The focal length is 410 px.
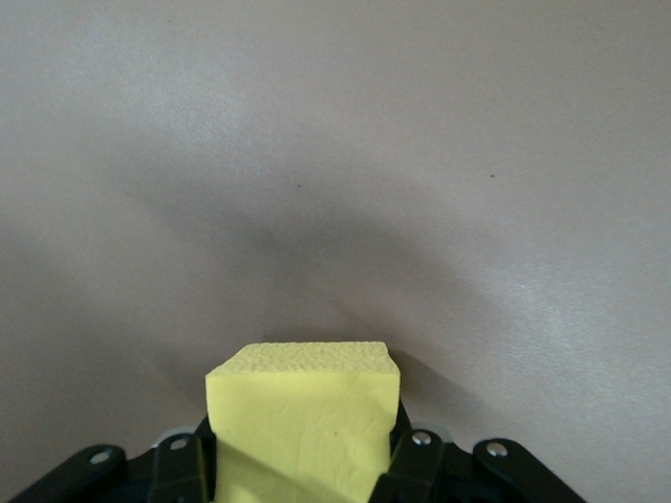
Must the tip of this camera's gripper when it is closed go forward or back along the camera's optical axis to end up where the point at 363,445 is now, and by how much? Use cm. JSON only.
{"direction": "back", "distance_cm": 4.2}

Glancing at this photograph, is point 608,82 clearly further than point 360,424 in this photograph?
Yes

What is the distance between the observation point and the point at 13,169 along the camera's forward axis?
0.769 ft

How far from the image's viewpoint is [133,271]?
21.5 cm

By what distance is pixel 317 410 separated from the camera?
122 millimetres

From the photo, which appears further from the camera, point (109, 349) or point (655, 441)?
point (109, 349)

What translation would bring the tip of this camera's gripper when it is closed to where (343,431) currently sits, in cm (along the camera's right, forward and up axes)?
(1.2, -4.2, 0.6)

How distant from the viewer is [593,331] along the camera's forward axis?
6.70 inches

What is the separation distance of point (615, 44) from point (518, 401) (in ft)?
0.526

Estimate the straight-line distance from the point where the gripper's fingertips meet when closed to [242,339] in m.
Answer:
0.055

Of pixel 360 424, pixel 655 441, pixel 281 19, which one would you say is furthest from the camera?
pixel 281 19

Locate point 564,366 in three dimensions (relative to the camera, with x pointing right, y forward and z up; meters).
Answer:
(0.097, 0.172, -0.048)

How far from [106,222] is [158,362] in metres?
0.081

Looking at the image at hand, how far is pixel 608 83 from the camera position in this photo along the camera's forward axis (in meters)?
0.173

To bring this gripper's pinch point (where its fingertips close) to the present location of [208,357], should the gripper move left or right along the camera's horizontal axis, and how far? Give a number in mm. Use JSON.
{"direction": "left", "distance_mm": 55}

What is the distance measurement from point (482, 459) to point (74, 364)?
0.706 ft

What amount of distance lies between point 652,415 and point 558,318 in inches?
2.06

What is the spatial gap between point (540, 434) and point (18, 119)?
12.65 inches

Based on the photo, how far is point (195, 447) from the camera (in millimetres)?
111

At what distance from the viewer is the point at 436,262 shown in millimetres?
184

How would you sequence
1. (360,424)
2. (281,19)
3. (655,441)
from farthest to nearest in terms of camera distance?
(281,19) → (655,441) → (360,424)

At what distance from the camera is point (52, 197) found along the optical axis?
228 millimetres

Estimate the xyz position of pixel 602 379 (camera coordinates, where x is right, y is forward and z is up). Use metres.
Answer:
(0.111, 0.169, -0.053)

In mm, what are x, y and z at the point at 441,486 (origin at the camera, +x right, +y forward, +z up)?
(25, 98, -57)

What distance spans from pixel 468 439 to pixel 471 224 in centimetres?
9.5

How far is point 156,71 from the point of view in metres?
0.218

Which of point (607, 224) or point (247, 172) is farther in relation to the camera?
point (247, 172)
